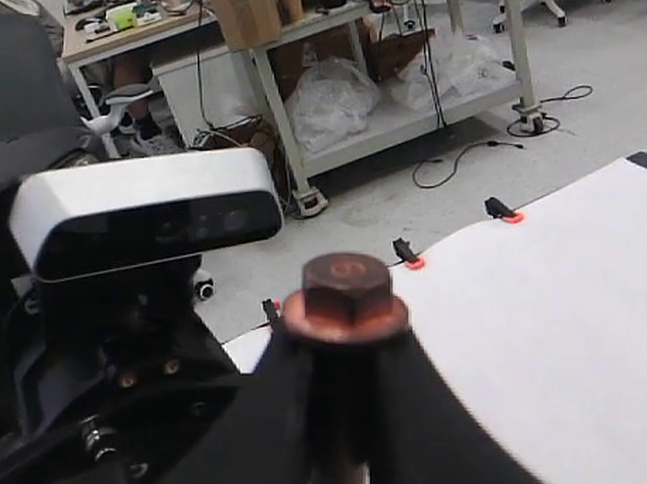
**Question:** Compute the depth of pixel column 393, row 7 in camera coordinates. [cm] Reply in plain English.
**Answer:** In this image, the depth of pixel column 393, row 7 is roughly 217 centimeters.

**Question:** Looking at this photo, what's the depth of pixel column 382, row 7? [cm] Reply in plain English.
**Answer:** Pixel column 382, row 7 has a depth from the camera of 214 centimeters.

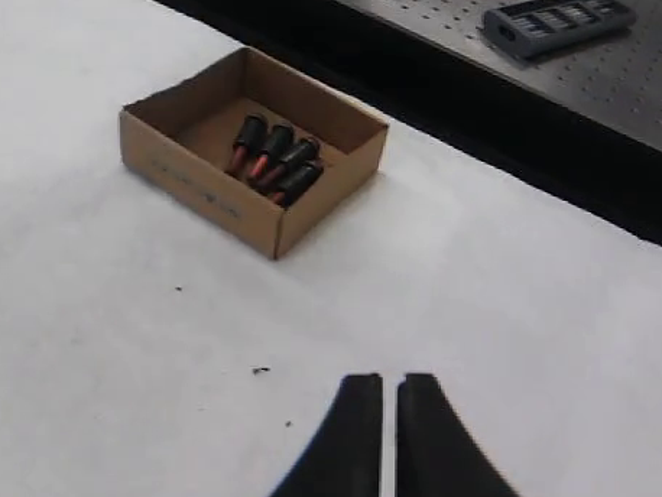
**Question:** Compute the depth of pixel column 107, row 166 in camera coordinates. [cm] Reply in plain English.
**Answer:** In this image, the depth of pixel column 107, row 166 is roughly 55 centimeters.

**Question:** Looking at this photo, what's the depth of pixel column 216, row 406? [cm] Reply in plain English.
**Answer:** Pixel column 216, row 406 has a depth from the camera of 44 centimeters.

